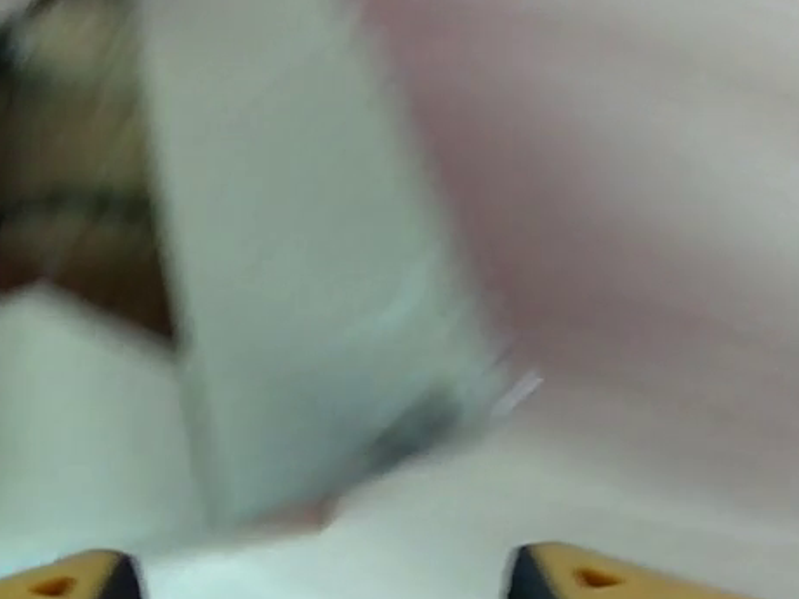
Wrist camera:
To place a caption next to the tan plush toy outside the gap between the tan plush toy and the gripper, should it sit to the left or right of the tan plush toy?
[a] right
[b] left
b

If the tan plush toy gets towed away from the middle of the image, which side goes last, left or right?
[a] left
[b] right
b

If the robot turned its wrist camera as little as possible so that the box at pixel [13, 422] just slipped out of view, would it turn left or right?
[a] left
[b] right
b

